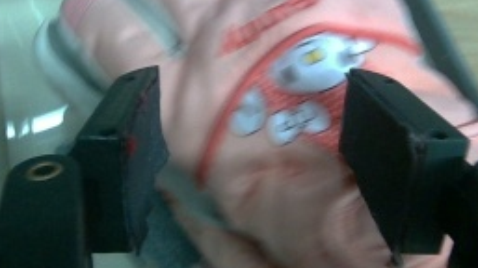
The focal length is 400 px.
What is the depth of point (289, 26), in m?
0.112
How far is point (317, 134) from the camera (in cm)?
9.9
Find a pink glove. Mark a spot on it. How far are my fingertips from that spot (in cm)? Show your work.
Where the fingertips would meet: pixel (252, 110), depth ≈ 11.2 cm
Pink glove: pixel (246, 2), depth ≈ 12.1 cm
Ahead = object depth - fingertip depth = 12.1 - 11.2 = 0.9 cm
Right of the fingertips ≈ -0.1 cm
Down from the fingertips ≈ -3.2 cm
Distance = √(ahead² + right² + down²) = √(0.9² + (-0.1)² + (-3.2)²) = 3.3 cm
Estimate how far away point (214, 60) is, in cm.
11.5
